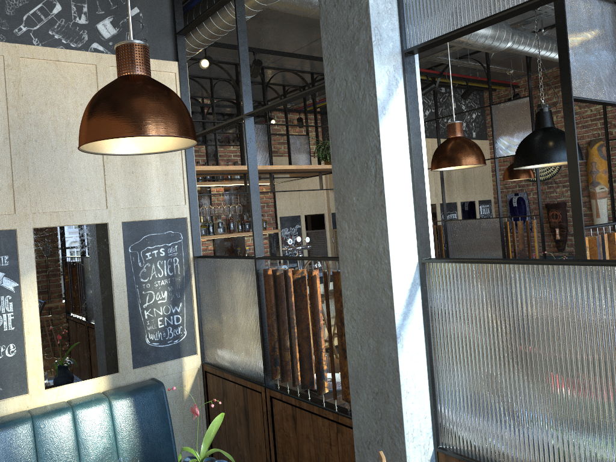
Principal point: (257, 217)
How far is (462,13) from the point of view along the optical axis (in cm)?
152

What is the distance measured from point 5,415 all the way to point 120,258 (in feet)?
2.86

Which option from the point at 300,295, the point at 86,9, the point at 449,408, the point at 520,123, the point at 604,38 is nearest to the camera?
the point at 449,408

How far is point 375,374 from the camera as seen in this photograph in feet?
5.55

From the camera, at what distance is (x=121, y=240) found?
2747 mm

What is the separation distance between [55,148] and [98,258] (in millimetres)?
587

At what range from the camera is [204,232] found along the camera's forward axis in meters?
6.86

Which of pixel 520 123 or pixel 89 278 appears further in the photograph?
pixel 520 123

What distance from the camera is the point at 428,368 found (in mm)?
1677

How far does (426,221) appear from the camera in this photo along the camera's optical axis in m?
1.70

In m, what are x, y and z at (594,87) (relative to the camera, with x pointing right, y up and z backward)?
(1.81, 0.70, -2.85)

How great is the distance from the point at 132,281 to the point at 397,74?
1.74 metres

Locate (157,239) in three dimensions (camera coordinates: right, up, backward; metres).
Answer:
(-0.54, -0.12, -2.87)

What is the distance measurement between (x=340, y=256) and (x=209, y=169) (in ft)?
11.5

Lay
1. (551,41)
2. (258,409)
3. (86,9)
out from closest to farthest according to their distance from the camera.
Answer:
(258,409) < (86,9) < (551,41)

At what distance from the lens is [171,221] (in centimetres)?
292

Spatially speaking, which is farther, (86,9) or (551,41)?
(551,41)

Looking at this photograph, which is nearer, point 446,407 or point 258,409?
point 446,407

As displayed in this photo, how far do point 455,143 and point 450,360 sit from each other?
2.30 m

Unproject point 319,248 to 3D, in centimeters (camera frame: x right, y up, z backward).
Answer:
(95, -47, -813)

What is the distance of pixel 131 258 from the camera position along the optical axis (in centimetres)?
278

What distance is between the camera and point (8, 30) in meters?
2.52

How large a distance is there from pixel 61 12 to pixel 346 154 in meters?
1.78
